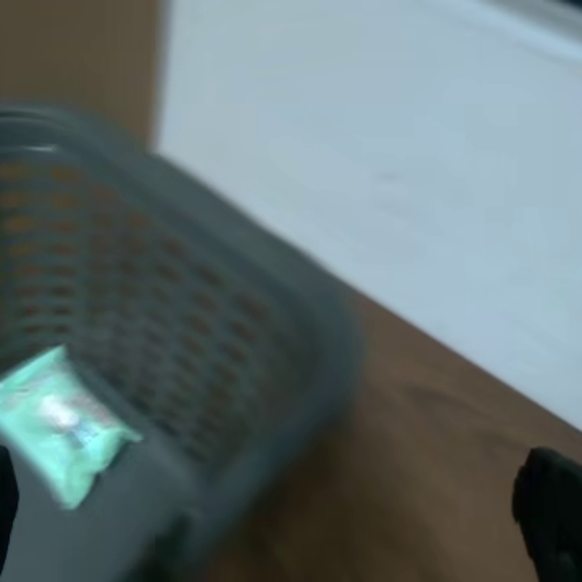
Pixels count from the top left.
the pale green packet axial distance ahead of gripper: 29.6 cm
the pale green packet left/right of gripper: left
